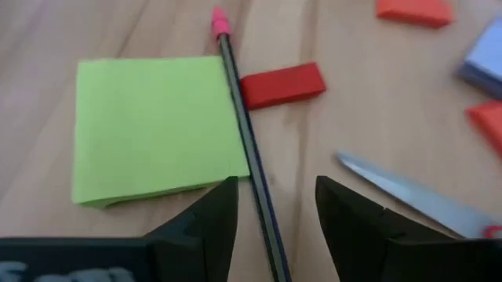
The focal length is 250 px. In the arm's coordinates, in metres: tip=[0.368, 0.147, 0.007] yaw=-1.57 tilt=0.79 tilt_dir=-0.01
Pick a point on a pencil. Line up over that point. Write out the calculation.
Pencil: pixel (250, 153)
Going straight down, the gripper lands at: (273, 194)
Offset right in the image ≈ -0.011 m
Offset up in the image ≈ 0.020 m
Image right, in the arm's axes = (cos(yaw), sin(yaw)) = (cos(-1.57), sin(-1.57)) = (0.001, -1.000)
Image up, in the arm's axes = (-sin(yaw), cos(yaw)) = (1.000, 0.001)
Move = offset right * image right + offset up * image up = -0.011 * (0.001, -1.000) + 0.020 * (1.000, 0.001) = (0.020, 0.011) m
Target = tip + move = (0.368, 0.147) + (0.020, 0.011) = (0.388, 0.158) m
Distance to move = sqrt(0.020^2 + 0.011^2) = 0.023 m
Lined up already (within 0.02 m)? 0.023 >= 0.02, so no
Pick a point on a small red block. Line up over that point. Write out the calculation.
Small red block: pixel (283, 84)
Going straight down, the gripper lands at: (273, 194)
Offset right in the image ≈ 0.007 m
Offset up in the image ≈ 0.062 m
Image right, in the arm's axes = (cos(yaw), sin(yaw)) = (cos(-1.57), sin(-1.57)) = (0.001, -1.000)
Image up, in the arm's axes = (-sin(yaw), cos(yaw)) = (1.000, 0.001)
Move = offset right * image right + offset up * image up = 0.007 * (0.001, -1.000) + 0.062 * (1.000, 0.001) = (0.062, -0.007) m
Target = tip + move = (0.368, 0.147) + (0.062, -0.007) = (0.430, 0.140) m
Distance to move = sqrt(0.062^2 + (-0.007)^2) = 0.062 m
Lined up already (within 0.02 m)? 0.062 >= 0.02, so no
